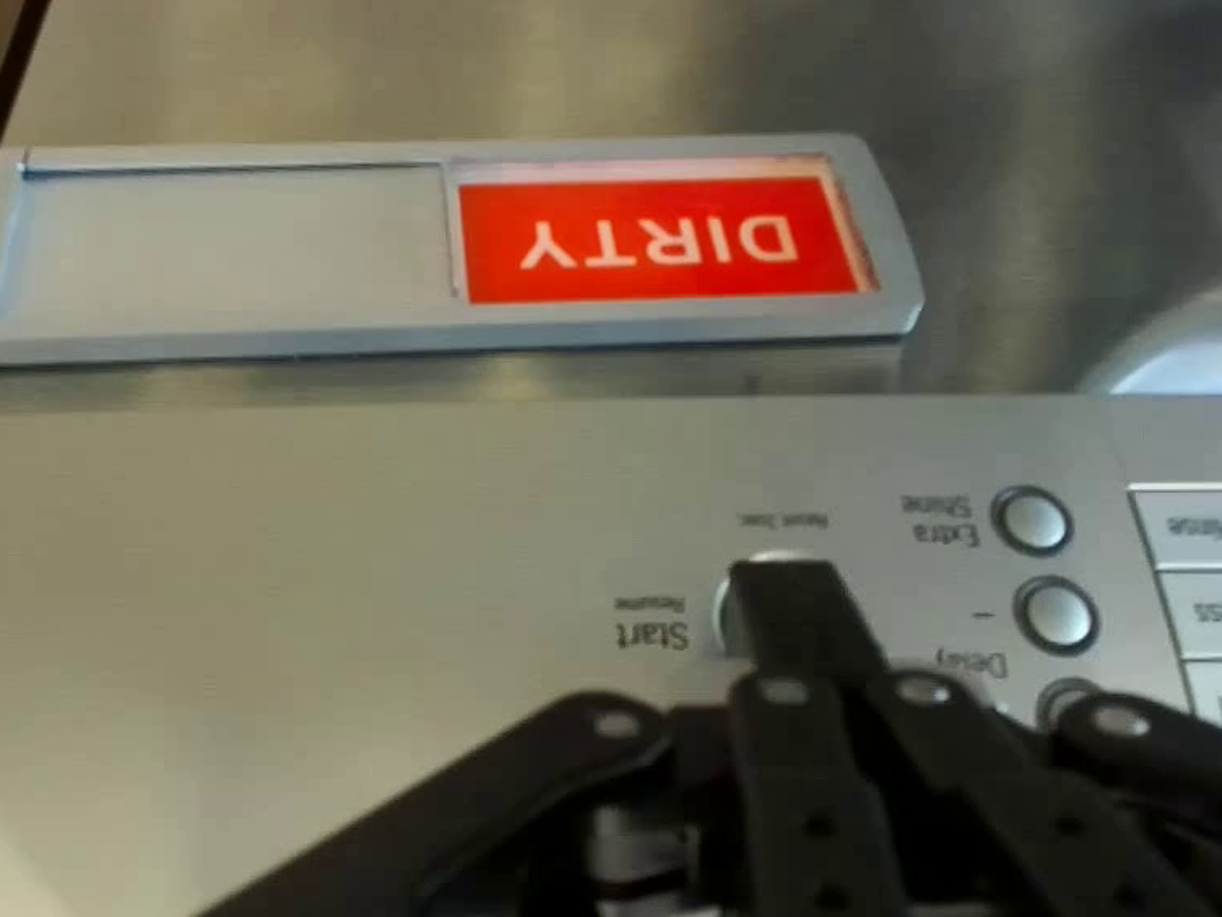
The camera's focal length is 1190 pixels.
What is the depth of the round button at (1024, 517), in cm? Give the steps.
Actual size ≈ 1.2 cm
Edge pixels: (996, 503), (1068, 538)
Size in pixels = √((1068 - 996)² + (538 - 503)²) = 80 px
Distance from the camera = focal length × actual size / size in pixels = 1190 × 1.2 / 80 = 17.9 cm
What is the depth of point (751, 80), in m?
0.275
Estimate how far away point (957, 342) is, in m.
0.229
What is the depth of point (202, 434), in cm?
19.6
